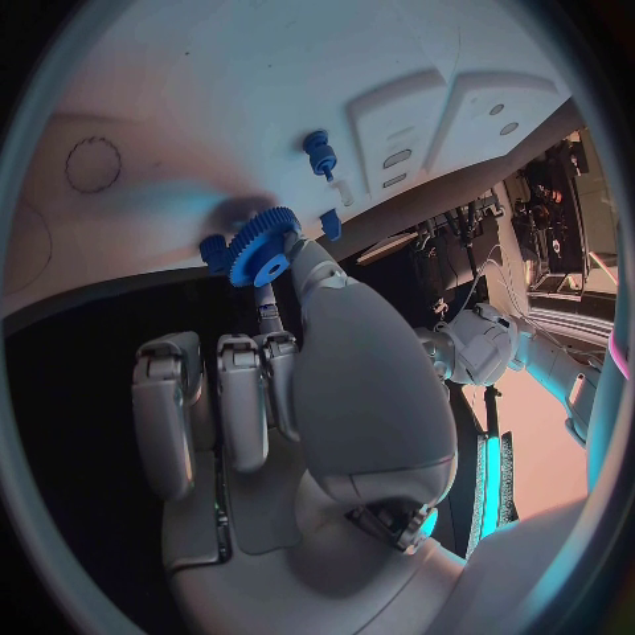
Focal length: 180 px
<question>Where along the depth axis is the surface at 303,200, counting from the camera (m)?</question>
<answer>0.136 m.</answer>
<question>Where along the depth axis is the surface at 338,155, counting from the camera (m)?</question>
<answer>0.096 m.</answer>
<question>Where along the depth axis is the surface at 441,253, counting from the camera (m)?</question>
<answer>1.168 m.</answer>
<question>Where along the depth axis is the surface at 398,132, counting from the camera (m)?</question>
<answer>0.077 m.</answer>
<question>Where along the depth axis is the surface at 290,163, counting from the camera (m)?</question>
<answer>0.089 m.</answer>
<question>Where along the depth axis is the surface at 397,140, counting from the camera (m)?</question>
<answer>0.084 m.</answer>
